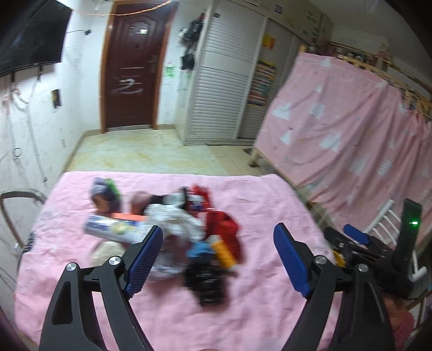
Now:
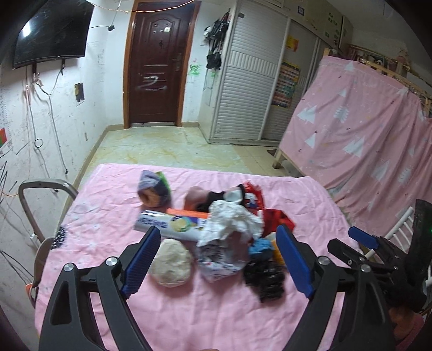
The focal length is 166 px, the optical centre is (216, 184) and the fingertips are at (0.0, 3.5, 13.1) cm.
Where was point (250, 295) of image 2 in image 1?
[190, 299]
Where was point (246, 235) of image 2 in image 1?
[181, 238]
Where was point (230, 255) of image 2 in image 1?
[169, 258]
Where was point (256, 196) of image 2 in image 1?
[203, 198]
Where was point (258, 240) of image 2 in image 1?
[196, 243]
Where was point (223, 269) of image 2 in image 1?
[157, 271]
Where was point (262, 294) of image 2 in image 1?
[201, 298]
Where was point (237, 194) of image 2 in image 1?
[177, 197]
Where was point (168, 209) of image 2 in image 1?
[113, 213]
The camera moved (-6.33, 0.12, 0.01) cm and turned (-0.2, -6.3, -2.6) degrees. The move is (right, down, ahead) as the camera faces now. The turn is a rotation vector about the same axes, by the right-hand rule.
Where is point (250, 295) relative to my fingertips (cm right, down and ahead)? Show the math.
Match in image 1: (190, 299)
Lens distortion: too large to triangulate
Estimated depth ≈ 17.3 cm
Right of the camera ≈ 4.3 cm
Down from the camera ≈ 14.1 cm
From the fingertips = (right, down, depth) - fingertips = (4.3, 14.1, 17.3) - (0.0, 3.5, 13.1) = (4.3, 10.6, 4.2) cm
Between the fingers? no
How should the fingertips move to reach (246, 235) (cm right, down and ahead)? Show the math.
Match in image 1: (181, 238)
Lens distortion: small
Corrected for the turn = (181, 238) rotated by (0.2, 6.3, 2.6) degrees = (197, 235)
Shift in x = 197 - 246 = -49 px
Pixels from centre = 197 - 216 = -19 px
Depth = (focal length * move right - pixels from centre * move ahead) / shift = (166 * (-6.33) - (-19) * 0.01) / (-49) = (-1050.78 - (-0.19)) / (-49) = -1050.59 / (-49) = 21.4 cm
Right of the camera ≈ 3.9 cm
Down from the camera ≈ 6.9 cm
From the fingertips = (right, down, depth) - fingertips = (3.9, 6.9, 21.4) - (0.0, 3.5, 13.1) = (3.9, 3.4, 8.3) cm
Between the fingers? no
